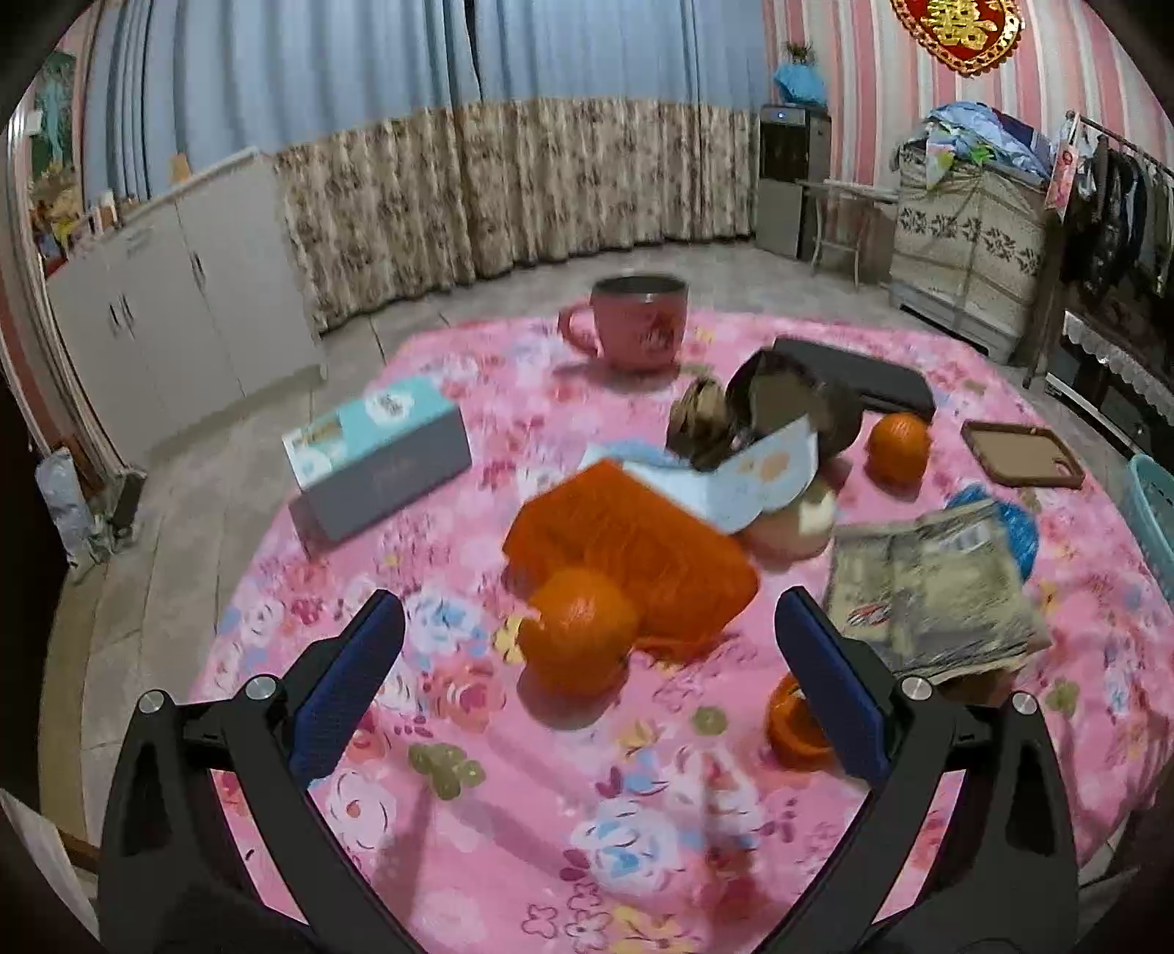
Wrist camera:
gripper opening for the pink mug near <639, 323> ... 4.0 in.
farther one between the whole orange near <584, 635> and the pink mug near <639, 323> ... The pink mug.
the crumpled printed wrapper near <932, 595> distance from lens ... 5.4 in.
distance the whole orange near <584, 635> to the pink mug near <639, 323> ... 9.7 in.
